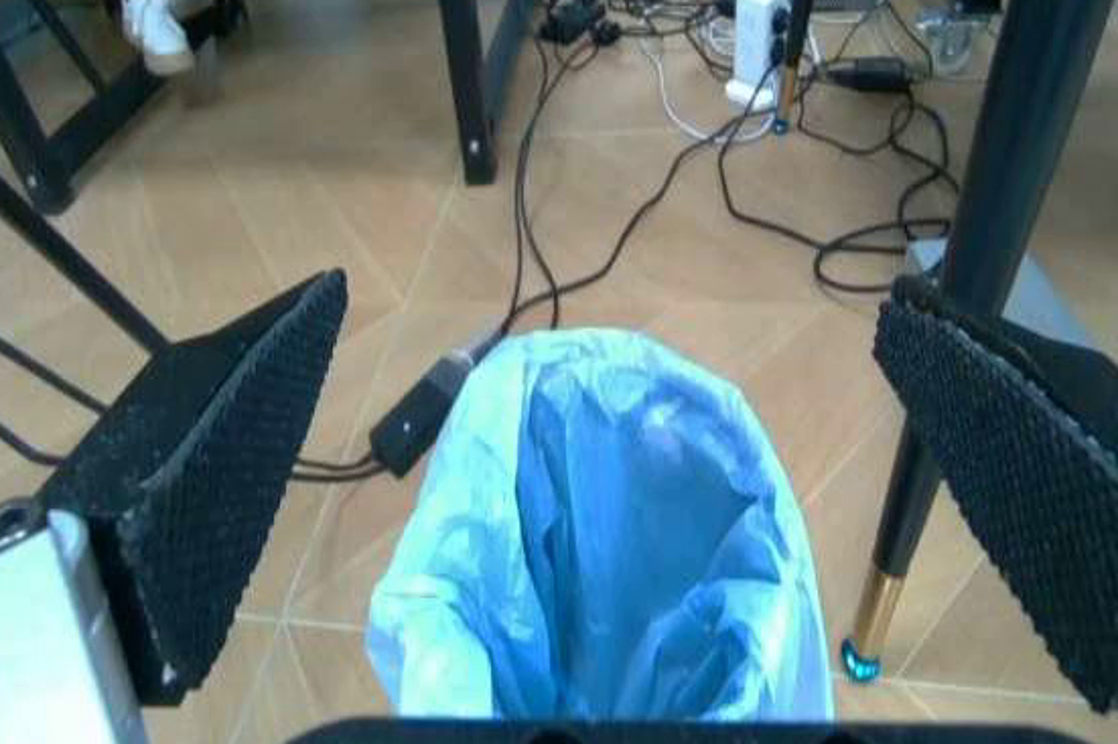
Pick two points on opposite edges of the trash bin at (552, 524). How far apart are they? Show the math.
Physical size ≈ 22.8 cm
Edge pixels: (409, 523), (803, 526)
Apparent size = √((803 − 409)² + (526 − 523)²) = 394 px
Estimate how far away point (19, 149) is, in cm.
118.8
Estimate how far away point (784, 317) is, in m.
0.859
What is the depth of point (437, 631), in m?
0.360
